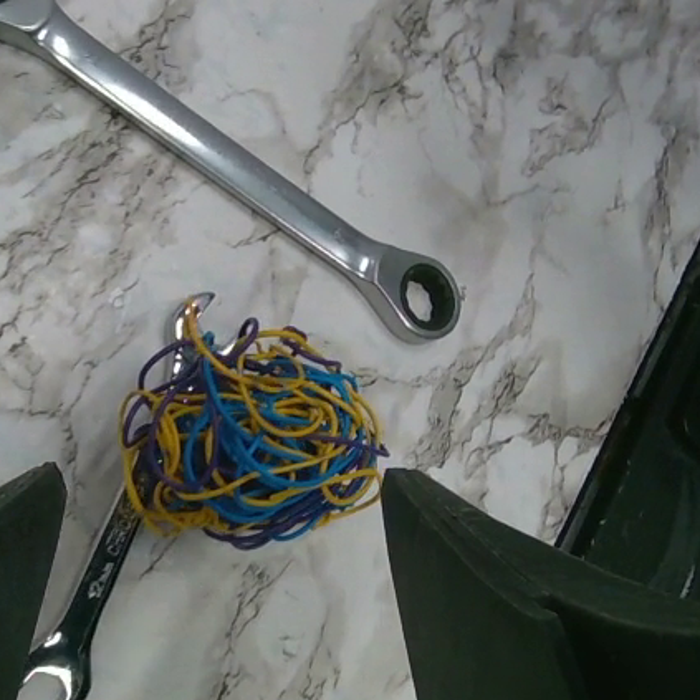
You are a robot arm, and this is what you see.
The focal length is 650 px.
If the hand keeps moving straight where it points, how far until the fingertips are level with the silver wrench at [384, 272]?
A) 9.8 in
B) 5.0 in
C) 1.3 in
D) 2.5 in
B) 5.0 in
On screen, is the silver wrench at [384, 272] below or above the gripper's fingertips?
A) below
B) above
B) above
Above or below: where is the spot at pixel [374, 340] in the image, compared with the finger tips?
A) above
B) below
A) above
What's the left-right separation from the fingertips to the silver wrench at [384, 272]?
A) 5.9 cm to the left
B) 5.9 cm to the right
B) 5.9 cm to the right
